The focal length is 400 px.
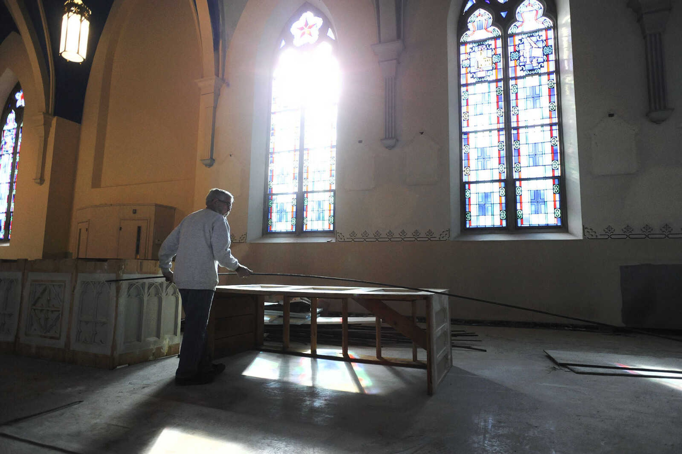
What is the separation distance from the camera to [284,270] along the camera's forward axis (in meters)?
7.07

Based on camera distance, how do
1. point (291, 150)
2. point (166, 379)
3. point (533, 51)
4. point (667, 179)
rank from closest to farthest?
point (166, 379), point (667, 179), point (533, 51), point (291, 150)

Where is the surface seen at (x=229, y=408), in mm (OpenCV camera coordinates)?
(-652, 1055, 2336)

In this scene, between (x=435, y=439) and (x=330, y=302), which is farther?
(x=330, y=302)

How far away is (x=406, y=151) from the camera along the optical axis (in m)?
6.55

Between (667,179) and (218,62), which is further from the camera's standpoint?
(218,62)

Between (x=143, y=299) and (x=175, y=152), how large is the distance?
592cm

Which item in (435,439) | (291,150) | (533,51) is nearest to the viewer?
(435,439)

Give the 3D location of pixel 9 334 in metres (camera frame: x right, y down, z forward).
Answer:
(-3.13, 1.01, 3.78)

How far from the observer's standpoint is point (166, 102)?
29.2ft

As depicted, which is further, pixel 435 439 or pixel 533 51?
pixel 533 51

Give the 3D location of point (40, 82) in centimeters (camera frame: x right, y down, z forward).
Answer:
(-706, -339, 943)

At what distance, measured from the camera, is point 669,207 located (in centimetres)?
527

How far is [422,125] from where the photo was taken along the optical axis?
6.52 metres

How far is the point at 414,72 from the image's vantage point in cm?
670

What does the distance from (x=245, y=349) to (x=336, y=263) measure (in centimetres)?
293

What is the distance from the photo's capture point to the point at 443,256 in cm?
616

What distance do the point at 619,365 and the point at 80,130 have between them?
1144 centimetres

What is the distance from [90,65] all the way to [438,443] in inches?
453

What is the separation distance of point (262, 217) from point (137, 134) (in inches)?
156

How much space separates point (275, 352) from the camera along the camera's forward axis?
3895mm

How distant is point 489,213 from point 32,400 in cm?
591

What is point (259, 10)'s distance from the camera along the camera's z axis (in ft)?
26.0
